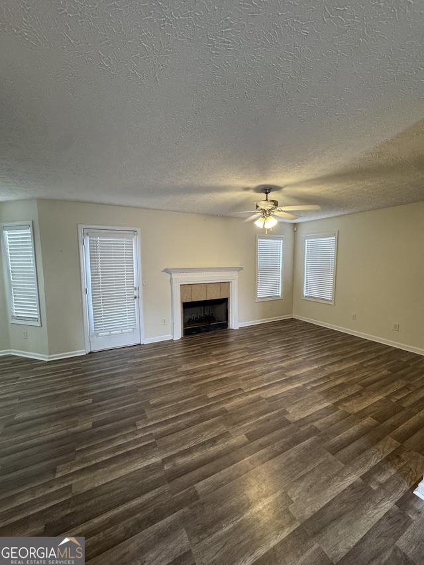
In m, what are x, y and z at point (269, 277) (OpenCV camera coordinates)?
(1.52, -0.12, 5.92)

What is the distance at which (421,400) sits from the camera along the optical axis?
8.59 ft

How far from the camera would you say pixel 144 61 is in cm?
110

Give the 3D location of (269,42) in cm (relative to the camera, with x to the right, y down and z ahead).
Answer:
(26, -108, 101)

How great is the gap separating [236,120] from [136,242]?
320cm

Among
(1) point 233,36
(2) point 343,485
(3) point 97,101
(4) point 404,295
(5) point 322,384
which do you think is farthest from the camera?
(4) point 404,295

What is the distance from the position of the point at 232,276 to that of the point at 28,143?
4077 millimetres

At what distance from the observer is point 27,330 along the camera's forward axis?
3.92 metres

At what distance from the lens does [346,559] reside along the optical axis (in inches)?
49.8

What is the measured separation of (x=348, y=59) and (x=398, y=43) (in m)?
0.19

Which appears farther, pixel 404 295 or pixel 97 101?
pixel 404 295

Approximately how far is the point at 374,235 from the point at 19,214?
6.42 meters

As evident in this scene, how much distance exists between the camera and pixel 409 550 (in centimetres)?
129

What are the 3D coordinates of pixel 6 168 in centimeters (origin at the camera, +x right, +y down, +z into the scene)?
(-216, -119, 236)

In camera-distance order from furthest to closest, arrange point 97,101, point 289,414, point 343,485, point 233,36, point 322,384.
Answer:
point 322,384, point 289,414, point 343,485, point 97,101, point 233,36

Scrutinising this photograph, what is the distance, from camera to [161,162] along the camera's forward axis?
7.37 ft

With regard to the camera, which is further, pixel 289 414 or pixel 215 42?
pixel 289 414

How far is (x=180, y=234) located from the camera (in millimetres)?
4707

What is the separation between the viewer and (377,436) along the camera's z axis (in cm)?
211

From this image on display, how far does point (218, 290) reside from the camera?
5168mm

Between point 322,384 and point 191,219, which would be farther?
point 191,219

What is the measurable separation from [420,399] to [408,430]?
2.37 ft

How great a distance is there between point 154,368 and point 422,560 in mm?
3027
